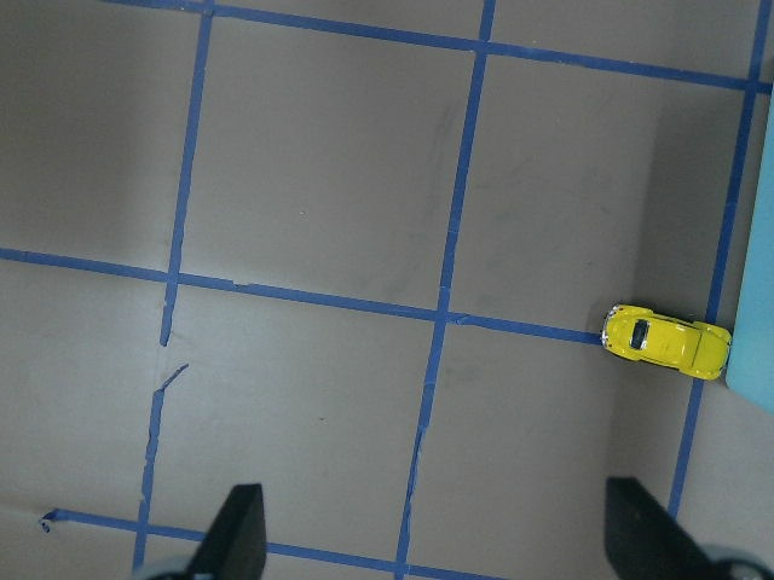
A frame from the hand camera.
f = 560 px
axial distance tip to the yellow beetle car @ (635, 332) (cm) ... 31.5
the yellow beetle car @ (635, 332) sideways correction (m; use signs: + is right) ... 0.196
